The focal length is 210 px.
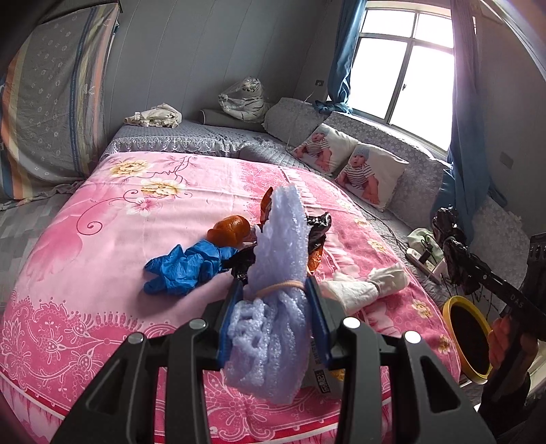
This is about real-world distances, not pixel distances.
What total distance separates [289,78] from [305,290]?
9.386 ft

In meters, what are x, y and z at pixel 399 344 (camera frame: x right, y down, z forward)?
(0.052, 0.046, 0.066)

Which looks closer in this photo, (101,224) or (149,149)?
(101,224)

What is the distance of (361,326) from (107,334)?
21.9cm

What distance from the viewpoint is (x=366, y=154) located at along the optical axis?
3.893 ft

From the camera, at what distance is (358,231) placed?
444 mm

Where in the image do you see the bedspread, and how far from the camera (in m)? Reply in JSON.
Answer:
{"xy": [102, 246], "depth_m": 0.223}

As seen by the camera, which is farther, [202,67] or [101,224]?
[202,67]

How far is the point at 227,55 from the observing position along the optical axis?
163.2 centimetres

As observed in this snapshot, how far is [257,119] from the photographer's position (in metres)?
2.082

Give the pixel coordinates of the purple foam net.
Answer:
(280, 246)

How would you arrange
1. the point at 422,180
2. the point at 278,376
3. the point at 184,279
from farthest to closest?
1. the point at 422,180
2. the point at 184,279
3. the point at 278,376

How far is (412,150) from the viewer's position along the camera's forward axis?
1.120 metres

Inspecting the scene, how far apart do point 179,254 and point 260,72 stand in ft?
8.402

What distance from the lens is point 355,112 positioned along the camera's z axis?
5.907 ft

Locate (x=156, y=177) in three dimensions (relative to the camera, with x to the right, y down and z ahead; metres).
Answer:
(-0.263, -0.123, 0.409)

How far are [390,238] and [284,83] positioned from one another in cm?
237.5

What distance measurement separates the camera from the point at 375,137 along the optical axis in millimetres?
1303

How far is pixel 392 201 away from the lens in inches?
46.64
